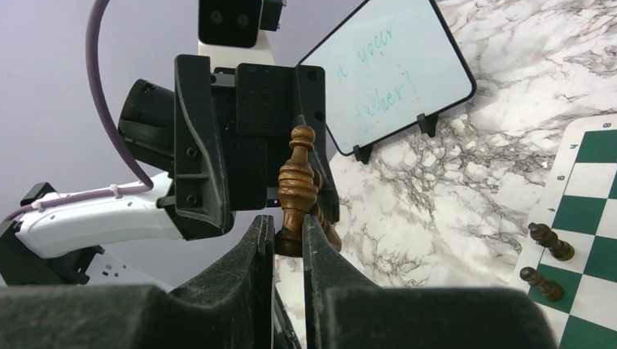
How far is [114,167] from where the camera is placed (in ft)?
2.38

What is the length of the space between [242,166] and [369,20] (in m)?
0.43

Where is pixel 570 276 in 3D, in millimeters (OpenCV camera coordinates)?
(234, 91, 315)

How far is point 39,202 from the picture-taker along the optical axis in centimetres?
38.8

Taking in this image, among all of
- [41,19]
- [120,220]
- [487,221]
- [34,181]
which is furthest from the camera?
[34,181]

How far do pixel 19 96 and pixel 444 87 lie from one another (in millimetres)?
751

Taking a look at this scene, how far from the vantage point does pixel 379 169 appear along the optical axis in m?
0.64

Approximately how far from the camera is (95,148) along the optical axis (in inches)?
27.77

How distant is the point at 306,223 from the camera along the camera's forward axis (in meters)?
0.13

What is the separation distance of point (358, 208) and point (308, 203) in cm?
49.3

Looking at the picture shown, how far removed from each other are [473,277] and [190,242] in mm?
630

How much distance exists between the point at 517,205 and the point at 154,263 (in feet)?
2.43

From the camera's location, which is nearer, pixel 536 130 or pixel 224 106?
pixel 224 106

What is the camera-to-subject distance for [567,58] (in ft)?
1.43

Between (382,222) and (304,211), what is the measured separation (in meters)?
0.43

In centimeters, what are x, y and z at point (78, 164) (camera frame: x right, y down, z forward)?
(-46.7, -2.0, 70.4)

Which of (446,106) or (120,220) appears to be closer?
(120,220)

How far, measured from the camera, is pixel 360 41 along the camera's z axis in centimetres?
59.0

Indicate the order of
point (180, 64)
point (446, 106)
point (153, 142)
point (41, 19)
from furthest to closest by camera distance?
1. point (41, 19)
2. point (446, 106)
3. point (153, 142)
4. point (180, 64)

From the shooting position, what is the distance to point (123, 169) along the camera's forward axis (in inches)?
28.75

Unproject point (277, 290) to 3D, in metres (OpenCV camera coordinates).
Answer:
(-0.064, 0.235, 0.716)

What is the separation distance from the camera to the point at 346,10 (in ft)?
2.60

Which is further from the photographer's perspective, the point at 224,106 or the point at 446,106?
the point at 446,106
